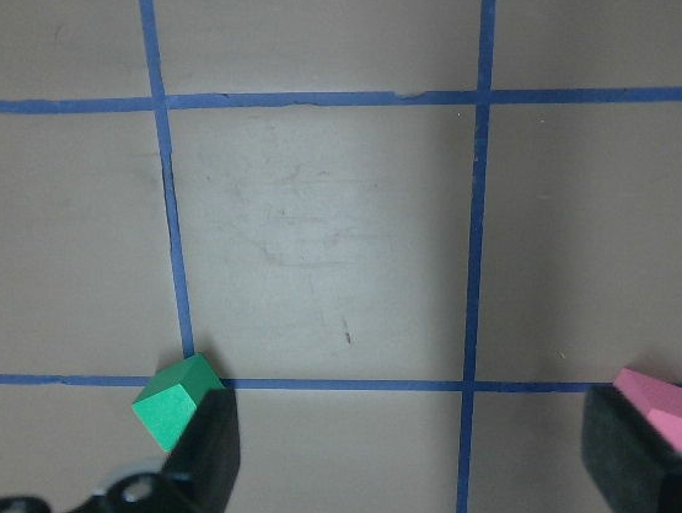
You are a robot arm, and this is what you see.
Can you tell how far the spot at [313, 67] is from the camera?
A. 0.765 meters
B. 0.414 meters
B
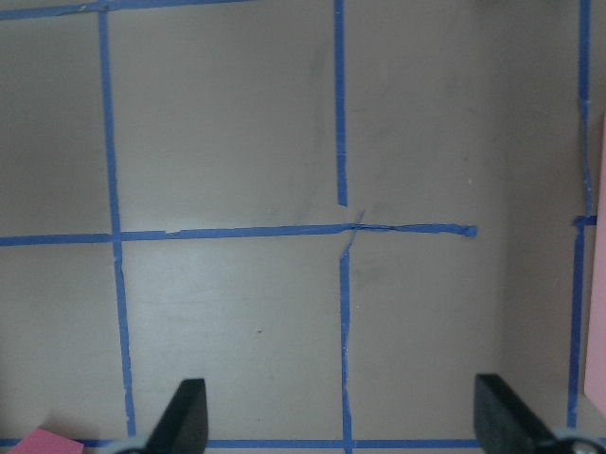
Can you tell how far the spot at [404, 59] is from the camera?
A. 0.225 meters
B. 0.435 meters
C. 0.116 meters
B
